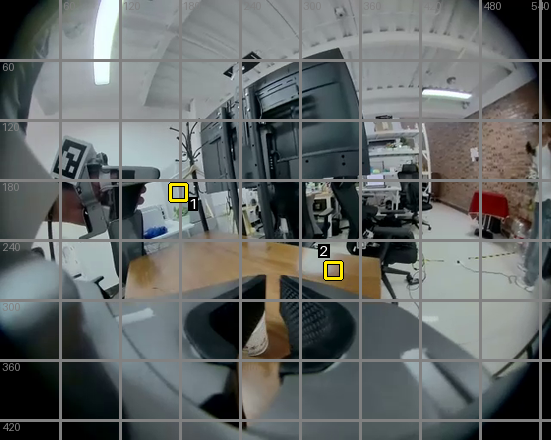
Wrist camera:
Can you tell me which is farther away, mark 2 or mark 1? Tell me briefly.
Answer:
Looks like mark 1.
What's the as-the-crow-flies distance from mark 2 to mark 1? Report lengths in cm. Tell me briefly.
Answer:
About 165.5 centimetres, straight-line.
